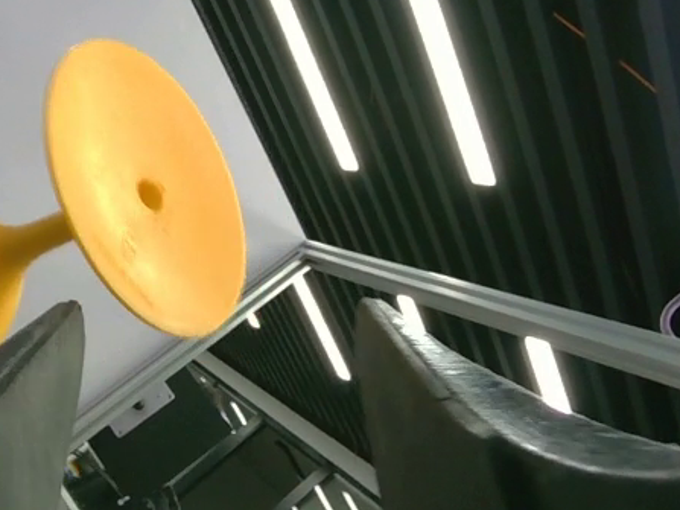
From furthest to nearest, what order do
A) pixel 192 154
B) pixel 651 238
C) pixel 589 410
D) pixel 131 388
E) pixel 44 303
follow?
1. pixel 589 410
2. pixel 651 238
3. pixel 131 388
4. pixel 44 303
5. pixel 192 154

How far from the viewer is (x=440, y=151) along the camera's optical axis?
8.105ft

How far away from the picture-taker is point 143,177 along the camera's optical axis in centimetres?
15.3

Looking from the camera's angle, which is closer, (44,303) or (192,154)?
(192,154)

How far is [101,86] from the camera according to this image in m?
0.143

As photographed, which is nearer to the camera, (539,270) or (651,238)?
(651,238)

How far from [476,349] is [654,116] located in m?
1.518

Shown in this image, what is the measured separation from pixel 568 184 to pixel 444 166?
0.438 meters

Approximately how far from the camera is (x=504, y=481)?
7.5 cm

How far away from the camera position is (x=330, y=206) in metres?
3.342

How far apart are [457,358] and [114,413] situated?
888 mm

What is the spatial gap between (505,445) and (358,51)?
2.500m

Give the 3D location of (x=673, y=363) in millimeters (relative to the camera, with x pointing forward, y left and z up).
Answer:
(601, -273, -89)

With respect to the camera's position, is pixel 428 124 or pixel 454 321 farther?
pixel 454 321

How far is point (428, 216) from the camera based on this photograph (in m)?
2.759

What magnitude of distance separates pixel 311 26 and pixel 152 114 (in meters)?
2.556

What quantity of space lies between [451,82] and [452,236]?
2.447ft

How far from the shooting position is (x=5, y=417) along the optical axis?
0.087 meters

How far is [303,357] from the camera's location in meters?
4.464

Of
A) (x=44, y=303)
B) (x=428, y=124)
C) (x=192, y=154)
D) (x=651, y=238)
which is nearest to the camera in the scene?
(x=192, y=154)

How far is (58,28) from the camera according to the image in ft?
2.536

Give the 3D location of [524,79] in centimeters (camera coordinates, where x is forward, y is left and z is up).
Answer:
(204.5, -53.7, 52.3)

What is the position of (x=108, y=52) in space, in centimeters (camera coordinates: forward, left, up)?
(14.6, 5.4, 4.8)
